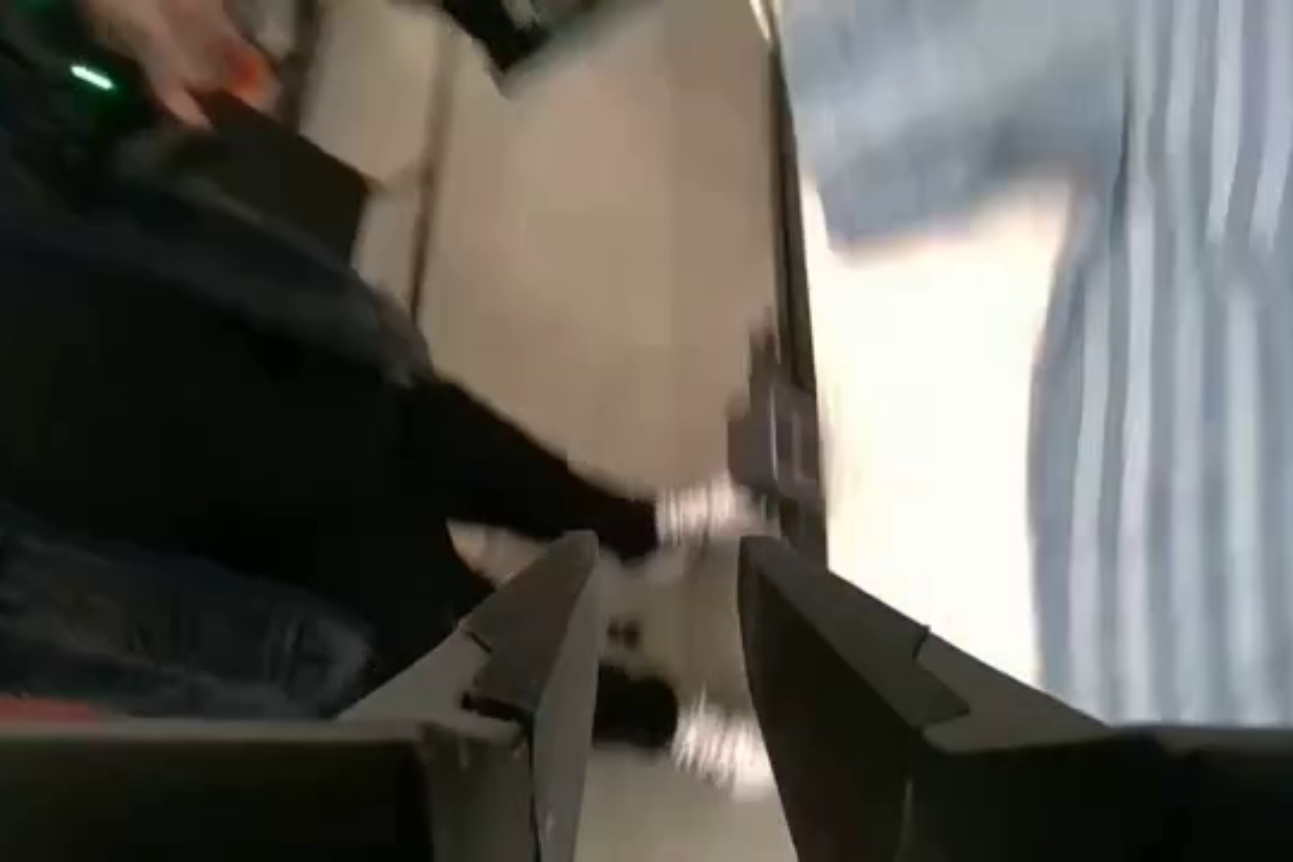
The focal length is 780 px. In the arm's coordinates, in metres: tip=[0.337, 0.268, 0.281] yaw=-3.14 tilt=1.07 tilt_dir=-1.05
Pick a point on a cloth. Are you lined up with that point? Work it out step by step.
Cloth: at (1186, 135)
Where the gripper would land if it went straight down: (1108, 750)
Error right in the image ≈ 0.100 m
Error up in the image ≈ 0.241 m
Image right, in the arm's axes = (cos(yaw), sin(yaw)) = (cos(-3.14), sin(-3.14)) = (-1.000, -0.002)
Image up, in the arm's axes = (-sin(yaw), cos(yaw)) = (0.002, -1.000)
Move = error right * image right + error up * image up = 0.100 * (-1.000, -0.002) + 0.241 * (0.002, -1.000) = (-0.100, -0.241) m
Target = tip + move = (0.337, 0.268) + (-0.100, -0.241) = (0.237, 0.027) m
Length of the move = sqrt((-0.100)^2 + (-0.241)^2) = 0.261 m
Lined up (within 0.02 m)? 0.261 >= 0.02, so no
